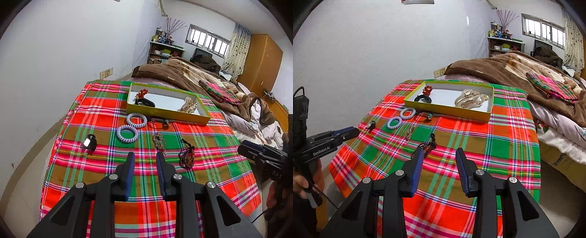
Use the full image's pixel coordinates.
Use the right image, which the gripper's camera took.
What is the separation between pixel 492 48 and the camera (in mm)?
1732

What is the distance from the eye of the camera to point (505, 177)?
6.53 inches

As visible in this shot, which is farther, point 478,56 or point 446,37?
point 478,56

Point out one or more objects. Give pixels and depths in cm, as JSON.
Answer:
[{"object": "clasp", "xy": [469, 102], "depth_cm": 30.9}]

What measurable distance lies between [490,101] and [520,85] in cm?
35.6

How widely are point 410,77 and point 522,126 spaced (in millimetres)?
1082

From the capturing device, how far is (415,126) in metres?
0.309

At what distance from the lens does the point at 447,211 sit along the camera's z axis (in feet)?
0.477

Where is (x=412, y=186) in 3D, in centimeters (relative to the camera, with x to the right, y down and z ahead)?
(-1.9, 4.4, 6.9)

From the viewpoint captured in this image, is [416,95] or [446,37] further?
[446,37]

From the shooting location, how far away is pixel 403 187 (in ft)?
0.219

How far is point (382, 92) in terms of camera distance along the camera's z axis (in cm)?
93.0

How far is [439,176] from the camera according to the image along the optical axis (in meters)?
0.197

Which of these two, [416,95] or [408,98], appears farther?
[416,95]

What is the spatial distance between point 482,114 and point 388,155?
0.253m

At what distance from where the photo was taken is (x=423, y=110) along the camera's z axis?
0.349 metres

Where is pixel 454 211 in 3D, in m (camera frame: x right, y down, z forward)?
(0.027, 0.148, 0.144)

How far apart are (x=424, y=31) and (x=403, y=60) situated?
398 millimetres
